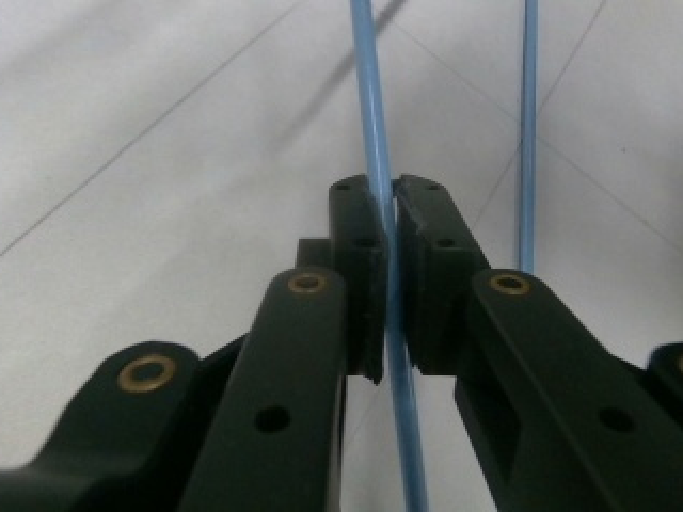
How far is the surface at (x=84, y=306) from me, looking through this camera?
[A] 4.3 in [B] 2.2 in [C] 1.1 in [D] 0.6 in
[A]
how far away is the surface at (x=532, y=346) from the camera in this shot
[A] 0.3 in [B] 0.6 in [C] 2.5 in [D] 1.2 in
[C]
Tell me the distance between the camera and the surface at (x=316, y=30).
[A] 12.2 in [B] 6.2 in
[B]
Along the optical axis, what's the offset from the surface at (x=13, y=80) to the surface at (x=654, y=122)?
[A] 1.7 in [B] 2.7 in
[B]
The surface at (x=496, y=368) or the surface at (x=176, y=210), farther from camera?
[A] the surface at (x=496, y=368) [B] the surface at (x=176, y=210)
[B]
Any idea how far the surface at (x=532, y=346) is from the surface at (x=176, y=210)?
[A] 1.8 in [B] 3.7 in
[B]
